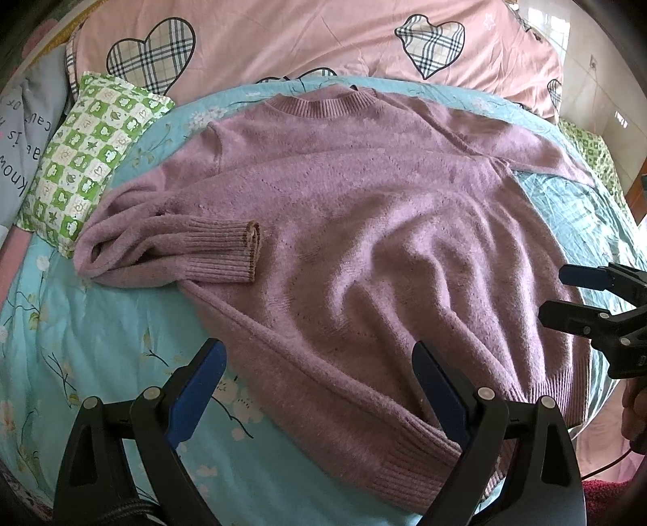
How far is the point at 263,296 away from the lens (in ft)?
0.625

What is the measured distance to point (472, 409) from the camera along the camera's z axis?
60mm

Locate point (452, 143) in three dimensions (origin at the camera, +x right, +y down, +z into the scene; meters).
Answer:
(0.210, -0.202, 0.314)

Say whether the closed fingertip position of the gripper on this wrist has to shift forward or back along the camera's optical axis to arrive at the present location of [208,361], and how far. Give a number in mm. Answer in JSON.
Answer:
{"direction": "back", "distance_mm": 41}

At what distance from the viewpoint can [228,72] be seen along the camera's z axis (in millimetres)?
332

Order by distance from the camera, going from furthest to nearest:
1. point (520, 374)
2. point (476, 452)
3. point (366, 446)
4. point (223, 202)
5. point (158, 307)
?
1. point (223, 202)
2. point (158, 307)
3. point (520, 374)
4. point (366, 446)
5. point (476, 452)

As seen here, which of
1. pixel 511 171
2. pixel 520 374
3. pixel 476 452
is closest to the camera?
pixel 476 452

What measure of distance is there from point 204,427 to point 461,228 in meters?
0.302

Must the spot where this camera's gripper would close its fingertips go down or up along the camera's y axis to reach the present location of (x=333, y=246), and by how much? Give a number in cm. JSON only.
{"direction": "up", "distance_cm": 5.7}

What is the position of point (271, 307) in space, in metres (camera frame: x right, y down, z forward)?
(-0.036, 0.027, 0.185)

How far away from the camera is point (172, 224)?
0.191 metres

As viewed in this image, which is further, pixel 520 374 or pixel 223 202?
pixel 223 202

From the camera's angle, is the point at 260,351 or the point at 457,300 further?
the point at 457,300

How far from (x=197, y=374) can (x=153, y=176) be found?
1.008 ft

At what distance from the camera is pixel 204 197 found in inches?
9.03

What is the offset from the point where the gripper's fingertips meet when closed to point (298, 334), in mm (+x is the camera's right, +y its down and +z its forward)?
(-14, 10, 46)

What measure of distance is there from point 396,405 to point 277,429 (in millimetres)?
83

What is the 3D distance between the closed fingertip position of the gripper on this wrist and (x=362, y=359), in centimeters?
4.9

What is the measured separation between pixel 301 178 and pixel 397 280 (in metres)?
0.142

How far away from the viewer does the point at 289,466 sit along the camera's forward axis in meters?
0.132

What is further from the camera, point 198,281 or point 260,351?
point 198,281

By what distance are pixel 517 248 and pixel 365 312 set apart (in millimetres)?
200

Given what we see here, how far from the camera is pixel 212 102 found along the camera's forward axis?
1.119ft

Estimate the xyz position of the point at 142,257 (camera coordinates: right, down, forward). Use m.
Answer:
(-0.173, -0.014, 0.199)

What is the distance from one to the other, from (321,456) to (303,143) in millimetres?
323

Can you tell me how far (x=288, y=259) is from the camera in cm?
21.3

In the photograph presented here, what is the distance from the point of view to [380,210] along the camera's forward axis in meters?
0.228
